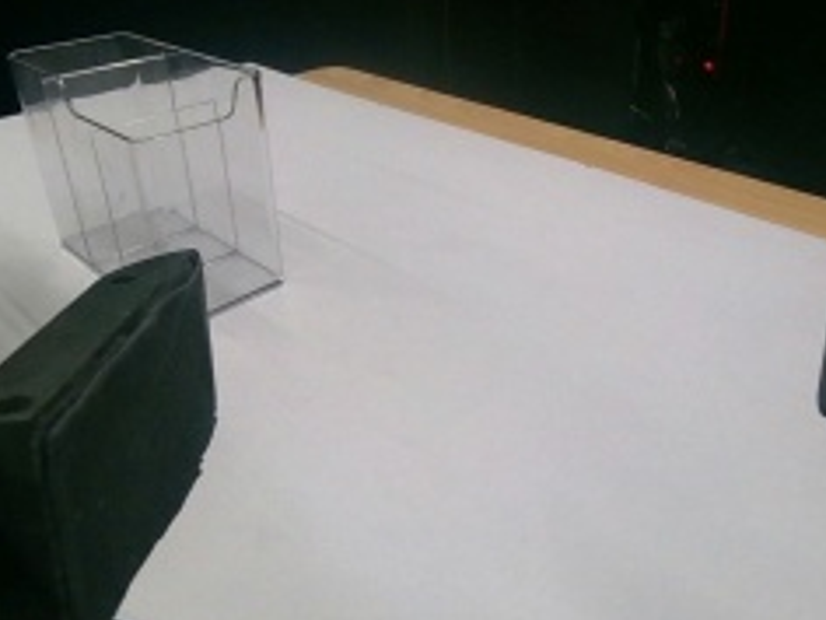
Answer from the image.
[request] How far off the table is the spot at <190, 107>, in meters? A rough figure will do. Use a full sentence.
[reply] Relative to the table, the height of the spot at <190, 107> is 0.08 meters.
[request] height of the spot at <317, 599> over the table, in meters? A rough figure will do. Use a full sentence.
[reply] The spot at <317, 599> is 0.00 meters above the table.
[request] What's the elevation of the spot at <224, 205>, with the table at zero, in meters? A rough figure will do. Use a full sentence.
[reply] Relative to the table, the height of the spot at <224, 205> is 0.05 meters.
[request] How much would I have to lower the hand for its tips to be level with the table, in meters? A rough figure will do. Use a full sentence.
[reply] The tool tip's height over the table is 0.13 meters.
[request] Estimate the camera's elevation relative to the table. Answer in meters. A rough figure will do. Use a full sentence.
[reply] The lens's height over the table is 0.18 meters.
